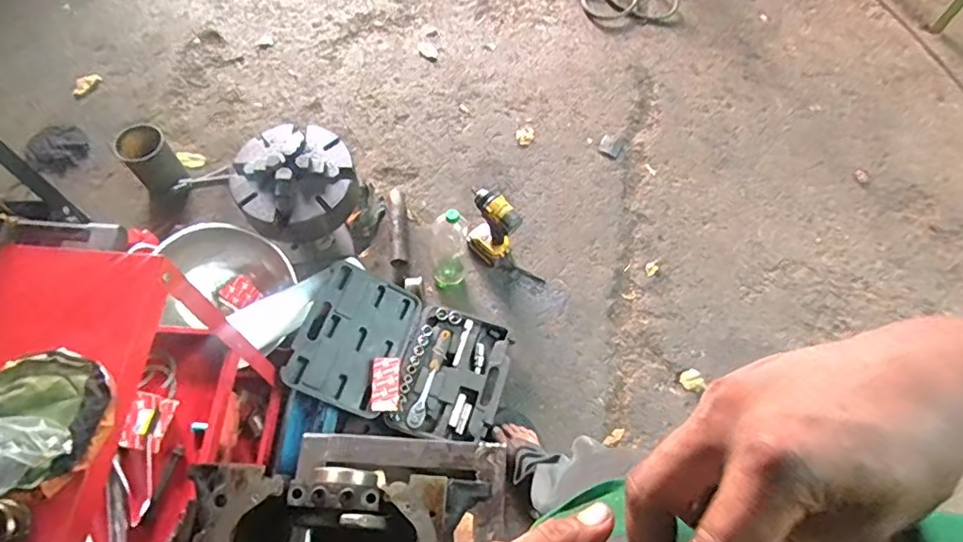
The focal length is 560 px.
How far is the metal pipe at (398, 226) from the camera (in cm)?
155.9
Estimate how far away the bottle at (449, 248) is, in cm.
140.5
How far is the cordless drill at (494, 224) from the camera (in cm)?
146.7
